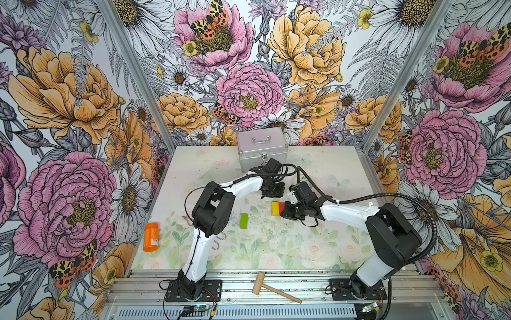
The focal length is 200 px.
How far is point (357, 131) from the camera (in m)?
1.198
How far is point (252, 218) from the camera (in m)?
0.941
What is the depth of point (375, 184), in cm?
109.5
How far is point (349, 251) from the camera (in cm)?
85.5
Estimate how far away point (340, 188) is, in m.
1.059
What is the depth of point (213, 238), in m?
0.593
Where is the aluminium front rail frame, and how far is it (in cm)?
(286, 292), 76.3 cm
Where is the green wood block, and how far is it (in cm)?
(244, 218), 93.9 cm
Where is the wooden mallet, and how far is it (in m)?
(259, 285), 0.751 m
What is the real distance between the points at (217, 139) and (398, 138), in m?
0.969
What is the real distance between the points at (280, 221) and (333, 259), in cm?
26.3
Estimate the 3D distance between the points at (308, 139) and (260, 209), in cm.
54.9
